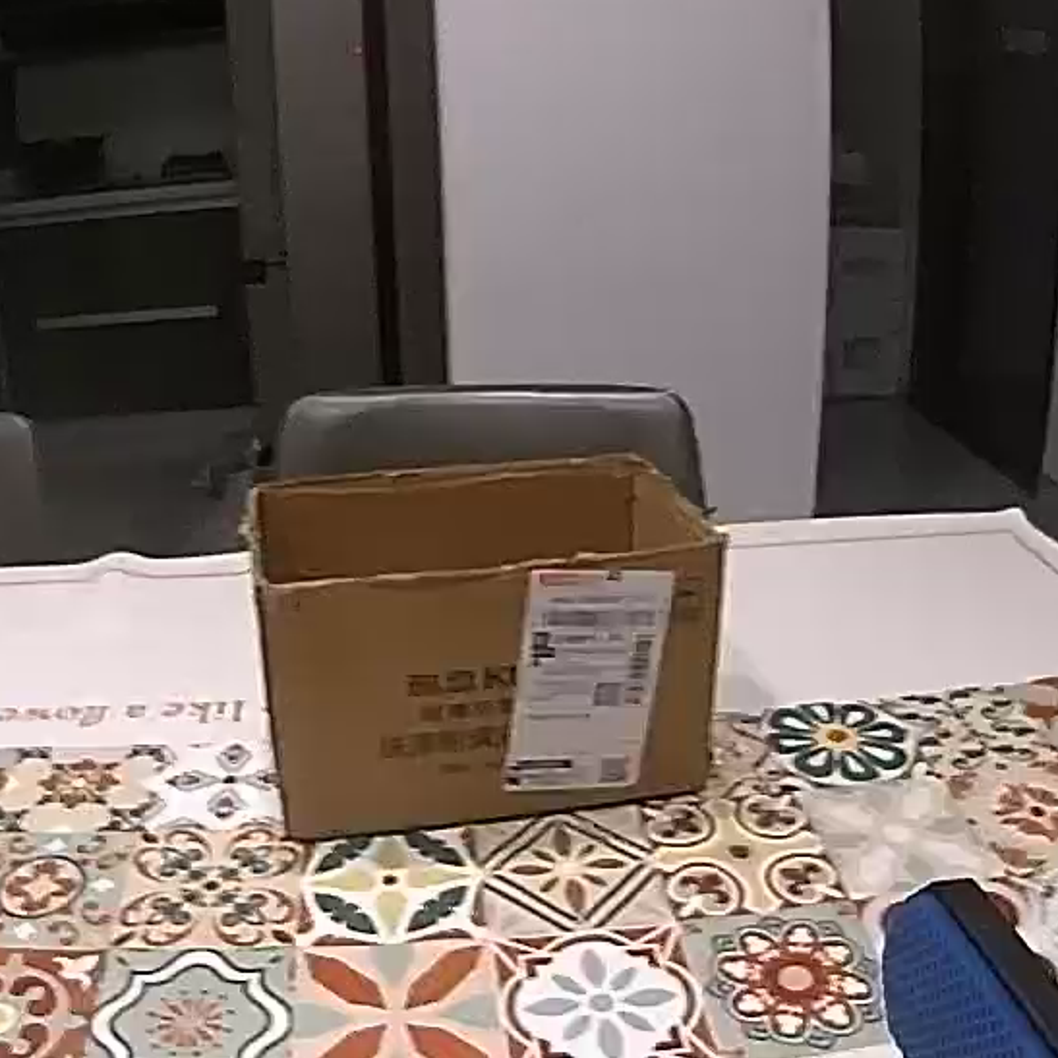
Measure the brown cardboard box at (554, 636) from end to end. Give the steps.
Actual size ≈ 22.8 cm
Edges: (264, 661), (718, 623)
Apparent size = sqrt((718 - 264)^2 + (661 - 623)^2) = 456 px
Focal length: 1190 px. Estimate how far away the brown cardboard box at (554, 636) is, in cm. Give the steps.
Distance = focal length * actual size / apparent size = 1190 * 22.8 / 456 = 59.5 cm
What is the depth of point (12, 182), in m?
3.751
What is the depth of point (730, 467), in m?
1.818
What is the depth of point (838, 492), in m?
3.058
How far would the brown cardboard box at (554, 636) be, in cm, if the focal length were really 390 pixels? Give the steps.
Distance = focal length * actual size / apparent size = 390 * 22.8 / 456 = 19.5 cm
